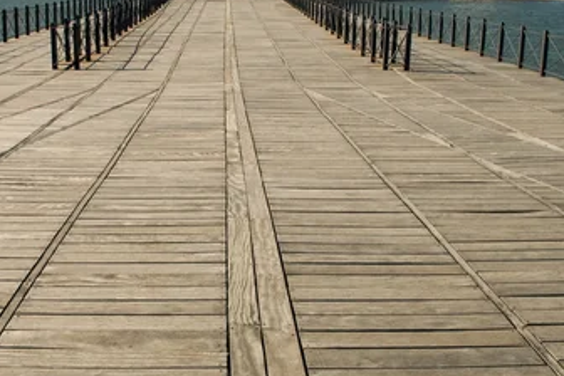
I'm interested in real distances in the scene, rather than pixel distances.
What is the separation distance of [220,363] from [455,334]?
1.49 m

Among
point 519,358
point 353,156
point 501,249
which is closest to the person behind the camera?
point 519,358

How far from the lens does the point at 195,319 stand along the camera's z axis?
5.45 m

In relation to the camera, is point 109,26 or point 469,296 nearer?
point 469,296

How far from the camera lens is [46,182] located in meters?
8.98

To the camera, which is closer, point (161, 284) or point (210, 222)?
point (161, 284)

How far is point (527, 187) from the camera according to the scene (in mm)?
9202

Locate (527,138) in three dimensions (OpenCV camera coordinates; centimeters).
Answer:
(339, -68, 1208)

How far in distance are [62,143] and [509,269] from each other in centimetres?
646

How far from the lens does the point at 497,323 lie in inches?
218

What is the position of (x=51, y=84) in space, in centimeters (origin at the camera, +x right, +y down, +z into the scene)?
(-452, -202, 1683)

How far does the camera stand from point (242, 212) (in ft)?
26.1

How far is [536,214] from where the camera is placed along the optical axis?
321 inches

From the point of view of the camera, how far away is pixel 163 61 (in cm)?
2098

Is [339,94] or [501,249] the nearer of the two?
[501,249]

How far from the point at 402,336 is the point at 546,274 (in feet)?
5.67

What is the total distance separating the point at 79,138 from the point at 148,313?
6302 mm

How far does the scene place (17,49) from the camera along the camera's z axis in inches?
993

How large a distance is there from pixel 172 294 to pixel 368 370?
1.62 metres

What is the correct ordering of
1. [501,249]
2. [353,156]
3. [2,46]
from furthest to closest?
[2,46] > [353,156] > [501,249]

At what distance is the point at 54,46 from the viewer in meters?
19.4

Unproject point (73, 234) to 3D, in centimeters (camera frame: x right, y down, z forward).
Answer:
(-175, 39, 718)

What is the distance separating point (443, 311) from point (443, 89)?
38.5 ft
